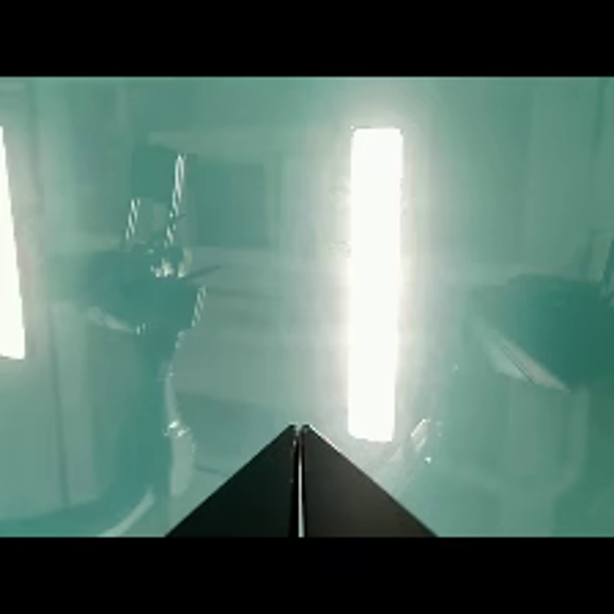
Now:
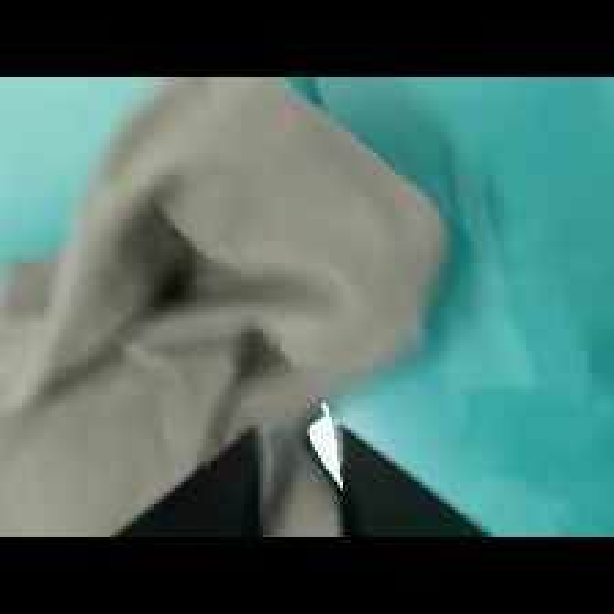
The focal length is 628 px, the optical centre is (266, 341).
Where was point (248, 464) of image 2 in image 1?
on the gripper
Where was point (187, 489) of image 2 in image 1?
on the gripper
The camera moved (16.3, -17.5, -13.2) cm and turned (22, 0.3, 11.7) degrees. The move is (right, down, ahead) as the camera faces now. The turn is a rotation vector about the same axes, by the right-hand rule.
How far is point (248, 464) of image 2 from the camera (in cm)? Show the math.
Match in image 1: it moves with the camera, so can't triangulate
Depth by eye ≈ 16.8 cm
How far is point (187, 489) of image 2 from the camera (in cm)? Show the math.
Match in image 1: it moves with the camera, so can't triangulate
Depth by eye ≈ 14.9 cm
